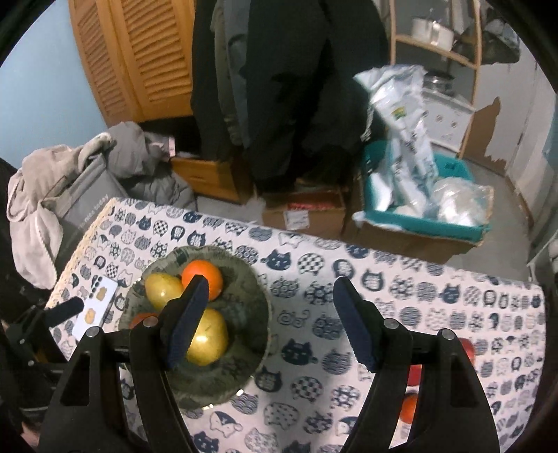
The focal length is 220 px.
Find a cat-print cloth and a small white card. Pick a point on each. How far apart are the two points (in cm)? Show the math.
Cat-print cloth: pixel (303, 403), depth ≈ 19.2 cm
Small white card: pixel (295, 219), depth ≈ 68.6 cm
Offset across the image ≈ 23.9 cm
Depth offset = 68.6 − 19.2 = 49.4 cm
Distance = √(offset across the image² + depth offset²) = √(23.9² + 49.4²) = 54.9 cm
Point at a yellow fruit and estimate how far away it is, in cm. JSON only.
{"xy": [210, 342], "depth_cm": 22.4}
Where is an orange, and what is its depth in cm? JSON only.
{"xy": [204, 268], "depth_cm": 29.3}
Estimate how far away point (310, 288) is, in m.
0.29
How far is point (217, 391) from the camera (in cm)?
22.5
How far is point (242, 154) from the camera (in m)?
0.60
